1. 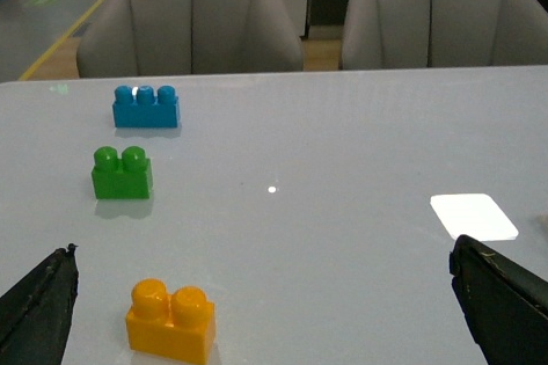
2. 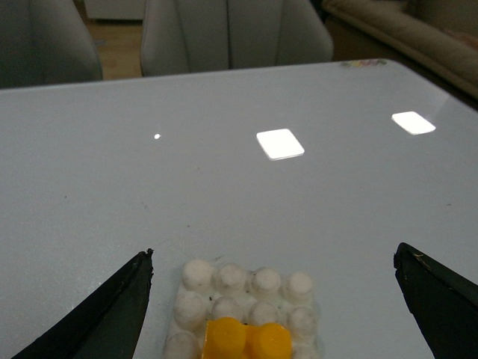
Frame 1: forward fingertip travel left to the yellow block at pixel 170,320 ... 161 mm.
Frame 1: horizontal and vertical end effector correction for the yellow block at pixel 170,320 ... Left 38 mm; down 224 mm.
